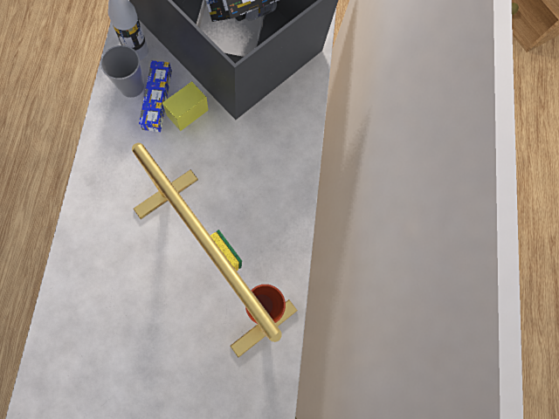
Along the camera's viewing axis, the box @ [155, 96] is 0.94 metres out.
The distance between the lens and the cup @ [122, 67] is 0.95 metres.
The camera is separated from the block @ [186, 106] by 0.91 metres.
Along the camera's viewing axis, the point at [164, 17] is 0.88 metres out.
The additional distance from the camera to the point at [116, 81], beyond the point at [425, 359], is 0.38 metres.
